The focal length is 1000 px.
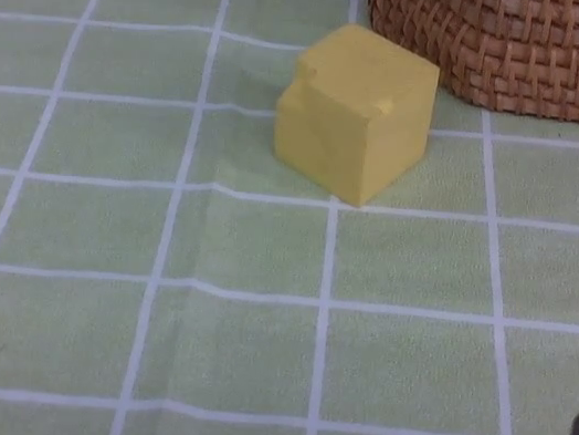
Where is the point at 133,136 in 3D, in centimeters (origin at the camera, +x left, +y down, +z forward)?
(5.0, -2.6, 32.0)

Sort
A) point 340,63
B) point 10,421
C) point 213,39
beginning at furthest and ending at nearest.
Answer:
point 213,39 > point 340,63 > point 10,421

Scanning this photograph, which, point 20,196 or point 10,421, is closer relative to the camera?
point 10,421

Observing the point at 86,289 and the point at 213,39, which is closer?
the point at 86,289

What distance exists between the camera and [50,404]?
0.808ft

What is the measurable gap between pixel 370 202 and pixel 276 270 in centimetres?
4.1

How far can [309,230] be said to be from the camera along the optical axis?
0.295 meters

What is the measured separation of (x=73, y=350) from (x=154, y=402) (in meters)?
0.027

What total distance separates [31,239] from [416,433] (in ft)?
0.398

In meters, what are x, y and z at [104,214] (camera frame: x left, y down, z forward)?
(0.054, -0.001, 0.294)

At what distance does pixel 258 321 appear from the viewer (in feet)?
0.883

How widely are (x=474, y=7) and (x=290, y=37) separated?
7.8 cm

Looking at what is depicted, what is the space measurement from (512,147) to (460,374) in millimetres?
96

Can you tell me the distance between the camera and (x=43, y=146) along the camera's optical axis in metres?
0.315

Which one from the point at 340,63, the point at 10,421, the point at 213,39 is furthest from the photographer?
the point at 213,39

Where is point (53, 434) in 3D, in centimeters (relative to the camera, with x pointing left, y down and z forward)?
(5.7, 5.2, 24.0)

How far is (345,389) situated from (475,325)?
1.70 inches

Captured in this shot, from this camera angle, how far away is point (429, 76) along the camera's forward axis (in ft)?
0.958

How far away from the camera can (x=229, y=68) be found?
13.77 inches

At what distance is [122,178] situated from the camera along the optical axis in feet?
1.003

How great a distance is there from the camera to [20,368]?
0.833 feet

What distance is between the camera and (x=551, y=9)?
1.008 feet
